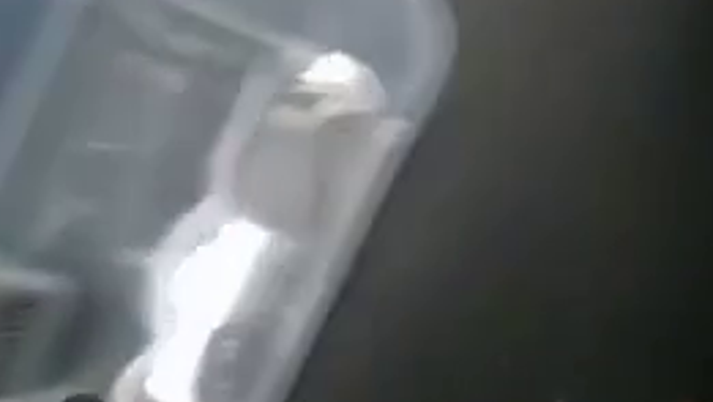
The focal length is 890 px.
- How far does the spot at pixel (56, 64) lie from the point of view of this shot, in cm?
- 29.5 centimetres
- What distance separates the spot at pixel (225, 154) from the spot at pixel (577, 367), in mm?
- 134 millimetres
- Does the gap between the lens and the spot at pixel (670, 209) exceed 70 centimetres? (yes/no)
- No
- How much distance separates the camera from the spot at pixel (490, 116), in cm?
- 30.1 centimetres
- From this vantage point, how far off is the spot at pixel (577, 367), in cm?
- 29.2 centimetres
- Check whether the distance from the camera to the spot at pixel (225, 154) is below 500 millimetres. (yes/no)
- Yes
